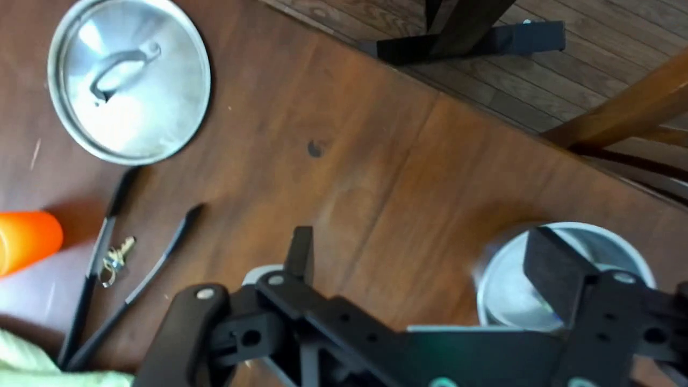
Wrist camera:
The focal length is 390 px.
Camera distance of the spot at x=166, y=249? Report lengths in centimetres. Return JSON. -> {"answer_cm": 47.6}
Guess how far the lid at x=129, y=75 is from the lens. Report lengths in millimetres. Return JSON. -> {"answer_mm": 451}
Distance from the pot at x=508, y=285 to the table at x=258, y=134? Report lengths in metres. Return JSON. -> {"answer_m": 0.328}
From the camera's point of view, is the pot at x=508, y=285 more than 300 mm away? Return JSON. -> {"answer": true}
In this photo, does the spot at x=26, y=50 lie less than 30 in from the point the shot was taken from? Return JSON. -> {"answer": true}
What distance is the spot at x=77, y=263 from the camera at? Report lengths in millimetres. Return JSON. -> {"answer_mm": 485}
